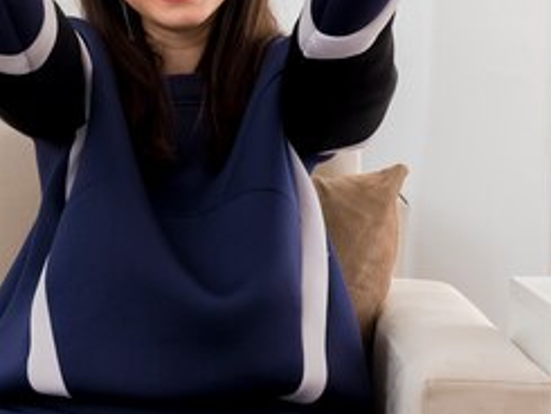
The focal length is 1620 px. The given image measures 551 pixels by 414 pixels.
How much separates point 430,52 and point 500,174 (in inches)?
11.7

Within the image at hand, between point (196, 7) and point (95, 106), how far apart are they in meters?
0.15

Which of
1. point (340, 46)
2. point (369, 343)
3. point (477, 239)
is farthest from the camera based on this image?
point (477, 239)

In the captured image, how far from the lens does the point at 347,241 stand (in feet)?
6.34

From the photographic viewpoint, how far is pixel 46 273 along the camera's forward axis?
162 cm

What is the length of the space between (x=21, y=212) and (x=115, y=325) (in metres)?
0.42

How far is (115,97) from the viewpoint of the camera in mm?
1664

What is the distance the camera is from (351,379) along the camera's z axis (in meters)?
1.66

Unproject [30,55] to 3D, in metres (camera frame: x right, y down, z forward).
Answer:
(-0.24, -0.15, 1.57)

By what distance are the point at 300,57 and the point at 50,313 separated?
1.18ft

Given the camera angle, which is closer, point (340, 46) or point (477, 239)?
point (340, 46)

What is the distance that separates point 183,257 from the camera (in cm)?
164

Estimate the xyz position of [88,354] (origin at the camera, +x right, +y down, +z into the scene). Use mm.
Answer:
(-181, 143, 1574)

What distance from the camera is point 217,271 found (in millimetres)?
1619

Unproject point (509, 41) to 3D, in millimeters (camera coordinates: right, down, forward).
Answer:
(424, -301, 2971)

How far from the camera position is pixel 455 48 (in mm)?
3081

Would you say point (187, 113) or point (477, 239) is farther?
point (477, 239)

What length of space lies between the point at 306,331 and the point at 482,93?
1490 millimetres

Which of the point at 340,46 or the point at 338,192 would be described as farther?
the point at 338,192

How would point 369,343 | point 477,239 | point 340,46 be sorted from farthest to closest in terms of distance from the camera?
point 477,239, point 369,343, point 340,46

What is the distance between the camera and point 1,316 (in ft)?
5.53

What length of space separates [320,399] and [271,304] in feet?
0.42

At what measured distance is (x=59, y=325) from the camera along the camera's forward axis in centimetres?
159
